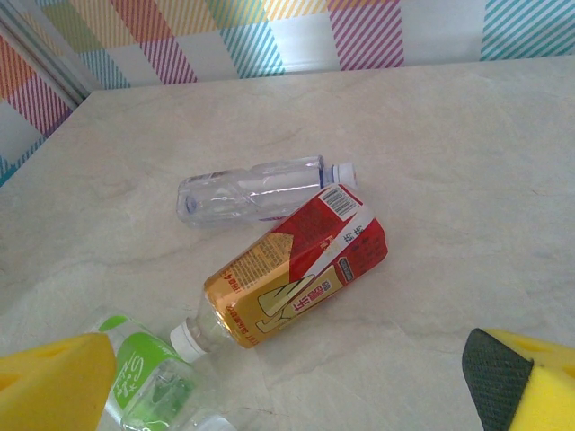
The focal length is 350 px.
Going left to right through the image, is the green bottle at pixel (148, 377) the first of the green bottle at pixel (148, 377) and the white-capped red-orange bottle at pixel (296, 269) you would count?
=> yes
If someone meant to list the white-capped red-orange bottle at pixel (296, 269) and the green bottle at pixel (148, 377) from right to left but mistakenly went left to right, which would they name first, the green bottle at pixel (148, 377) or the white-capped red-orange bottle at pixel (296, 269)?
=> the green bottle
